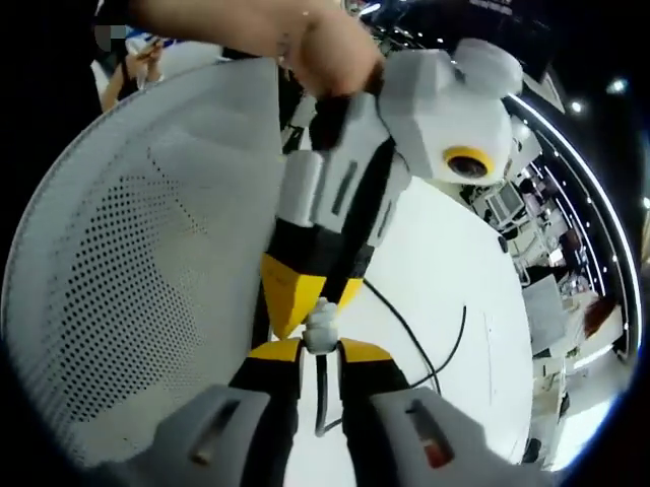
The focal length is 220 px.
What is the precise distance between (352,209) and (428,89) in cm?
8.3

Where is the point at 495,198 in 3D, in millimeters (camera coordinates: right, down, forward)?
(2358, -663, 2226)

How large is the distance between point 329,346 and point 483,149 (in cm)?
12.6

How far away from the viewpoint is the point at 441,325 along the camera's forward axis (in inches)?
14.24

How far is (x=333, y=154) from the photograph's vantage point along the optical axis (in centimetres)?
7.8

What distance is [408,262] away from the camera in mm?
408

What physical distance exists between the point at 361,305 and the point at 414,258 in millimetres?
185

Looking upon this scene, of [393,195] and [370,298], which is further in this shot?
[370,298]

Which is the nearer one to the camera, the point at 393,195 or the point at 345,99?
the point at 345,99

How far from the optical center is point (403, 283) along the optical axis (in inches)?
14.65

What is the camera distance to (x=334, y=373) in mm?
243

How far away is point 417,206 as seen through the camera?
0.538 metres

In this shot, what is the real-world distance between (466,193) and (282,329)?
3923 mm

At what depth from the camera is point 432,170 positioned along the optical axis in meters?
0.112

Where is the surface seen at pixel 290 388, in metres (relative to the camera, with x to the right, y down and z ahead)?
(-0.012, 0.050, 0.063)

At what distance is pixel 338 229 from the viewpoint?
99 millimetres

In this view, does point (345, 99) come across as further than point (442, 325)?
No

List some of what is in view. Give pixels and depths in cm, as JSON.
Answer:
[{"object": "gland", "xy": [322, 323], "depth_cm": 11.3}]
